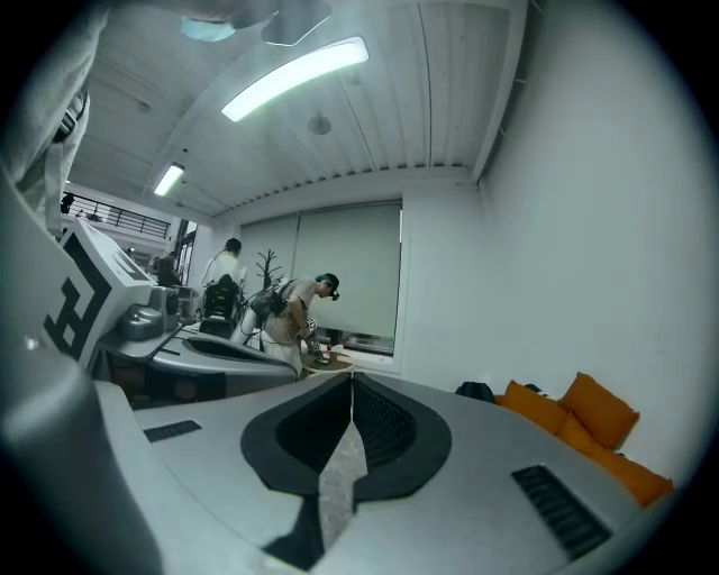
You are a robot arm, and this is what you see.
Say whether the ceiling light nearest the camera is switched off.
No, it's lit.
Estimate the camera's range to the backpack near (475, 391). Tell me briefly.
I'd say 0.91m.
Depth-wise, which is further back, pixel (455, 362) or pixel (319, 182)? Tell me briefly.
That would be pixel (319, 182).
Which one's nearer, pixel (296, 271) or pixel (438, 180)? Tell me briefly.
Pixel (438, 180), it seems.
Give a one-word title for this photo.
Workspace
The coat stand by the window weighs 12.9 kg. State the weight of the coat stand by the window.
The coat stand weighs 12.9 kg.
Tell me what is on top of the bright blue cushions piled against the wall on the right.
The cushions are orange, not blue.
